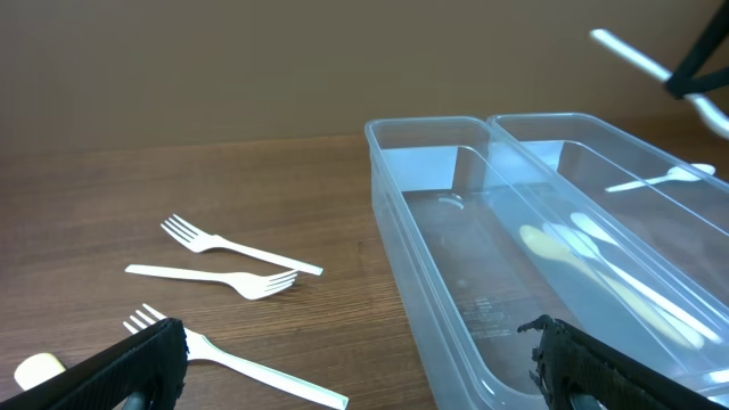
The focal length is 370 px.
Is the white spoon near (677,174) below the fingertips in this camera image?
no
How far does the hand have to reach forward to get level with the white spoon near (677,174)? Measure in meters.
around 0.234 m
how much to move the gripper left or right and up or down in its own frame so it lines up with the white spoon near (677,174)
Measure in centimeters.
right: 27.6 cm, down: 4.6 cm
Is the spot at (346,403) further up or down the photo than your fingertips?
down
